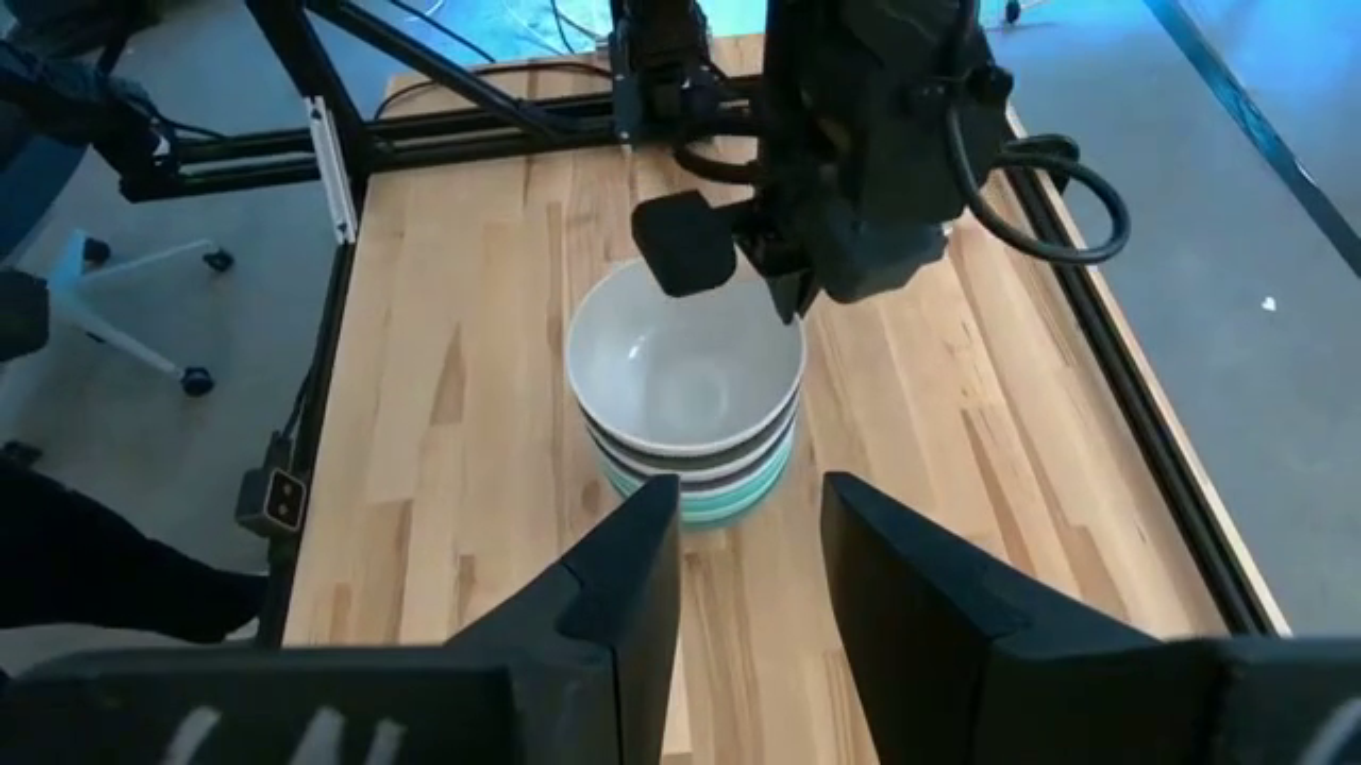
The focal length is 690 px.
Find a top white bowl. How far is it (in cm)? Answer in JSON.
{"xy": [683, 364], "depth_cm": 51.8}
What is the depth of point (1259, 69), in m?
2.127
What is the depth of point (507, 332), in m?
0.697
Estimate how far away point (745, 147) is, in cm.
82.1
